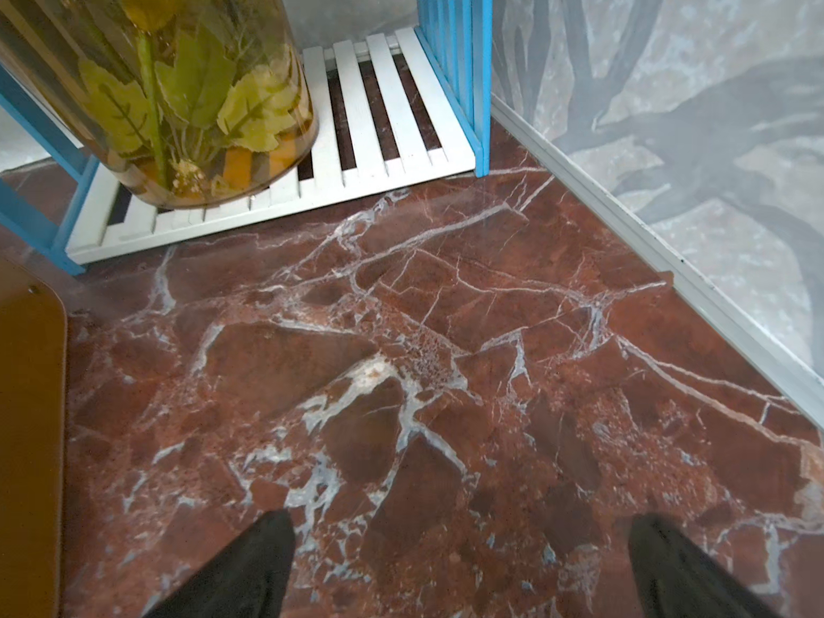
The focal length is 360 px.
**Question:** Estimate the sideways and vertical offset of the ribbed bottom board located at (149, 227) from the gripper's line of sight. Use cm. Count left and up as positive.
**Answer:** 20.9, 3.4

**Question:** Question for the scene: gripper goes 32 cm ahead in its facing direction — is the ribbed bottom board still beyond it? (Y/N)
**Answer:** N

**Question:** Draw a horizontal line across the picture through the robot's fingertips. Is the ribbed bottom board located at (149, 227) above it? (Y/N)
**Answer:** Y

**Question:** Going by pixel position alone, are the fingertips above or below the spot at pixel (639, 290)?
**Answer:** below

